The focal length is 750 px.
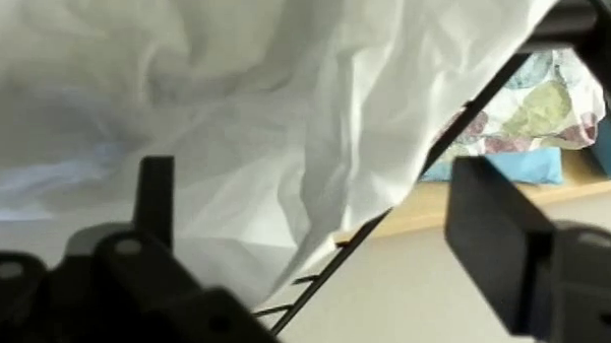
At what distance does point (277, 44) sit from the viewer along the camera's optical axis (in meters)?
0.148

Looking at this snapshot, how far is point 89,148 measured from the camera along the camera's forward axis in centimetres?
14.7

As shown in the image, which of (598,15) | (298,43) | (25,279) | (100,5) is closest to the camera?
(25,279)

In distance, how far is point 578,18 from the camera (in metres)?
0.206

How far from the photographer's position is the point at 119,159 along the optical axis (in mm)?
153

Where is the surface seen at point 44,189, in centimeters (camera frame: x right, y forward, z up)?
(-5.4, 14.9, -0.4)

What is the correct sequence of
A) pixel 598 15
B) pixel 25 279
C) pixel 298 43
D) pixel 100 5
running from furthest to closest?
pixel 598 15, pixel 298 43, pixel 100 5, pixel 25 279

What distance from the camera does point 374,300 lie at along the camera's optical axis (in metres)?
1.404

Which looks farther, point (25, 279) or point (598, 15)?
point (598, 15)

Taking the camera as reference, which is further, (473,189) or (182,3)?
(473,189)

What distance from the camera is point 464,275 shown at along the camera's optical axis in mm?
1518

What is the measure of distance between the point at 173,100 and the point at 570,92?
4.318 feet

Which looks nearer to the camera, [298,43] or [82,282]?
[82,282]

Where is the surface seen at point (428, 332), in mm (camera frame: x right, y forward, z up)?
(214, 1431, -287)

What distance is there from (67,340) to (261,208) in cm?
6.4

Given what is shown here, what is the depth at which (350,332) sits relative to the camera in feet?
4.458

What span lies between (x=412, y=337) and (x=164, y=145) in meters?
1.309

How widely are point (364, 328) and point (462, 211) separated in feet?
4.060

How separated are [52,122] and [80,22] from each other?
0.022 m

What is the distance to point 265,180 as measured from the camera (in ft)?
0.543

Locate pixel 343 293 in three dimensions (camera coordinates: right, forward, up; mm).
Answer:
(62, 1380, -216)

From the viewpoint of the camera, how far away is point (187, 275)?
11.4 cm
